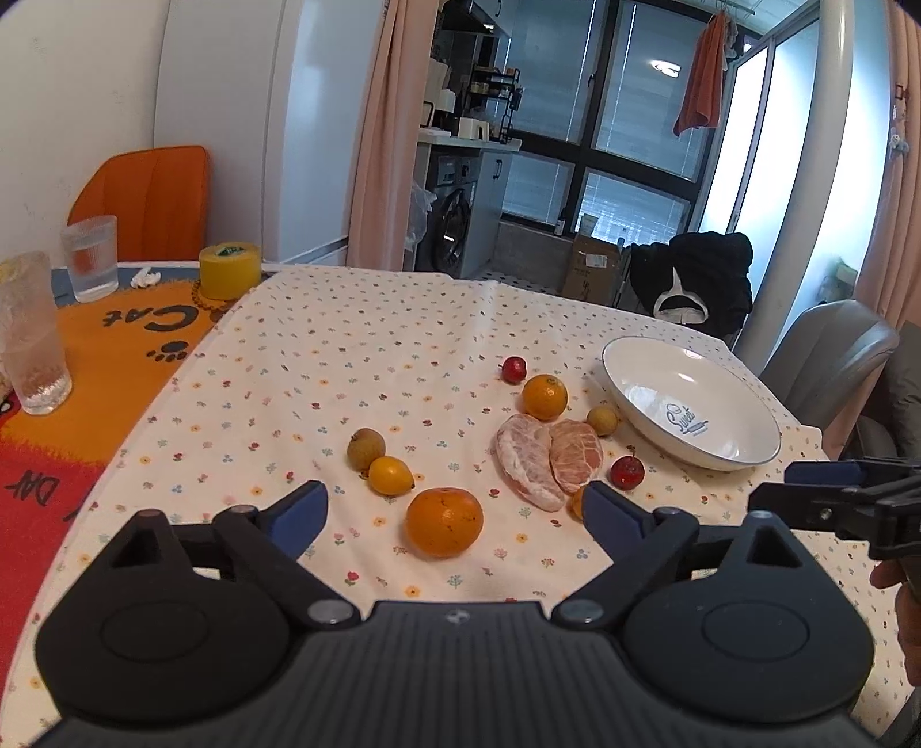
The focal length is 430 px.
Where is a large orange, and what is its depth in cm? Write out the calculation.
Position in the image: (442, 518)
Endpoints: (405, 522), (483, 522)
Size in the image = 483 - 405 = 78 px
True size ≈ 4.2 cm
Depth = focal length · true size / size in the image = 430 · 4.2 / 78 = 23.2 cm
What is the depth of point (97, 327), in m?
0.359
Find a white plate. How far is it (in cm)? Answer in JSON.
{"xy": [679, 398], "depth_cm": 42.1}
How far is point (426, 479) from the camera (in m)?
0.281
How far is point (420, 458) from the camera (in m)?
0.297
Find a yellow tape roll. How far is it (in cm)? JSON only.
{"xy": [228, 268], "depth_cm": 43.6}
